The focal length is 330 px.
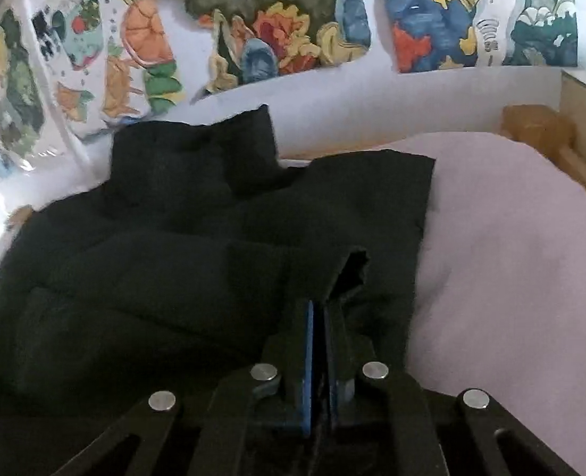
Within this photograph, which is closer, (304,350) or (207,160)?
(304,350)

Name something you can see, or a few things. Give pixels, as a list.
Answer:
- black garment (348, 272)

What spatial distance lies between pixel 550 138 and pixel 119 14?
59.6 cm

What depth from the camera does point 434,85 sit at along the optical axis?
0.359 m

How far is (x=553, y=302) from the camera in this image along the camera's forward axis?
0.147 m

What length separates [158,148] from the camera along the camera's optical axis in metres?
0.373

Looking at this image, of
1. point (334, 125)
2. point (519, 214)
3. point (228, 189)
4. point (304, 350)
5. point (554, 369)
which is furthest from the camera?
point (334, 125)

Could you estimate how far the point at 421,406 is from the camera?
0.062 meters

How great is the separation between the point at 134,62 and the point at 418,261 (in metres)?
0.470

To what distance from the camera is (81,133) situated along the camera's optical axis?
1.597ft

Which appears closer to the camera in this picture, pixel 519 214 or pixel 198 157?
pixel 519 214

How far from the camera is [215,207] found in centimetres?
32.8

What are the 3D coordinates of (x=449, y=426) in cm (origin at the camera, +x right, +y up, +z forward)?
(3.6, -4.6, 6.1)

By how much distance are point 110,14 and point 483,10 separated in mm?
521

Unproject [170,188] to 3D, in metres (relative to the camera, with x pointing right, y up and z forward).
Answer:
(-0.144, 0.057, 0.362)

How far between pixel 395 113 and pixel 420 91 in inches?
1.82

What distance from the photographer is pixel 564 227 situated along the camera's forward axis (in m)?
0.170

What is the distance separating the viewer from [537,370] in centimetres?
13.0
